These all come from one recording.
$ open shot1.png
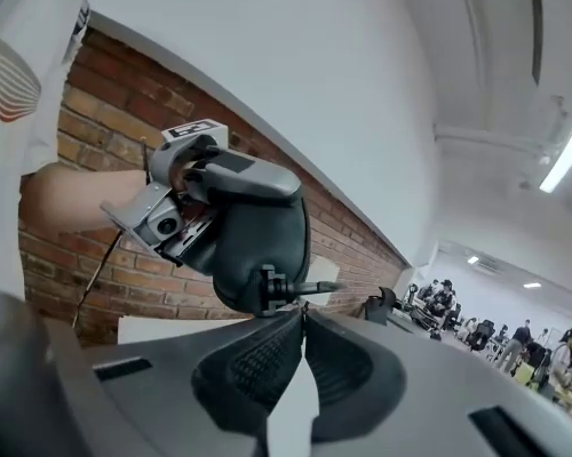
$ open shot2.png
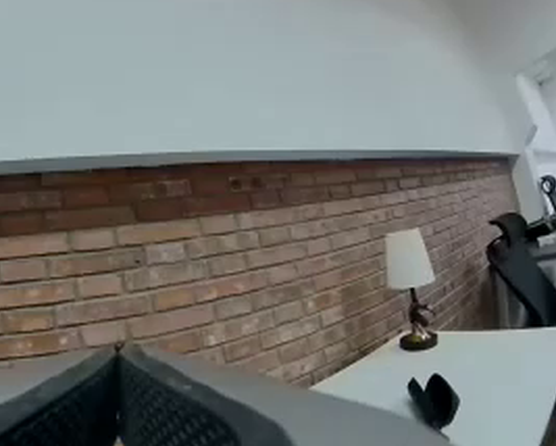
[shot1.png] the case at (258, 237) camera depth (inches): 5
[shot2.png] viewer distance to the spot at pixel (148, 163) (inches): 28
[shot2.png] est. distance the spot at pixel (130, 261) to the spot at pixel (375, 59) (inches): 54
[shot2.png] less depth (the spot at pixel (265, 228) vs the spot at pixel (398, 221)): spot at pixel (265, 228)
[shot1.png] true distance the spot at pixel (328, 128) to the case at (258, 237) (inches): 22
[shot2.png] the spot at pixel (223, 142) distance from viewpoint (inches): 31
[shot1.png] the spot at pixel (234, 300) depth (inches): 4
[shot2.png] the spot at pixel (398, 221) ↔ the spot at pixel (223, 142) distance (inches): 38
